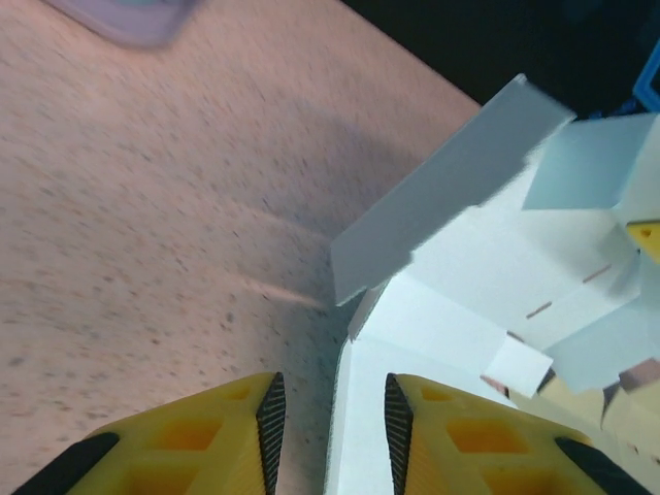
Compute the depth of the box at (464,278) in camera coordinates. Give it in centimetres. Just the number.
24.6
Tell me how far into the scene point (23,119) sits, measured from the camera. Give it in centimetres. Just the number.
20.3
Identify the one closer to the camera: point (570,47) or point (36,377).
point (36,377)
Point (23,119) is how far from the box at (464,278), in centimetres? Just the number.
25.8
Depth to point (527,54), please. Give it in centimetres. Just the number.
51.7
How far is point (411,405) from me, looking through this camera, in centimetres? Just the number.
7.2
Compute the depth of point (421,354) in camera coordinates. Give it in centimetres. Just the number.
25.9
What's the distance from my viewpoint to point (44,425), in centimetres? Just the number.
15.8
